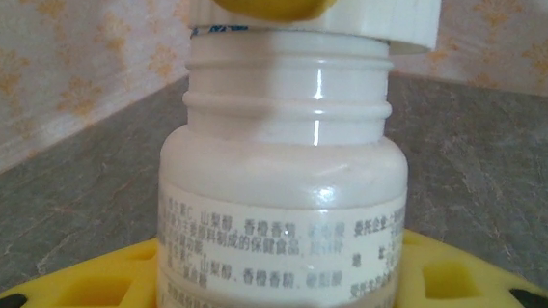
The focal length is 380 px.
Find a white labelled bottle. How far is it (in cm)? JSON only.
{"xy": [285, 193], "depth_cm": 5.0}
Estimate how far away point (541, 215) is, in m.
0.30
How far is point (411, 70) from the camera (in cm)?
61.4
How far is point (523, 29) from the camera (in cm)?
51.7
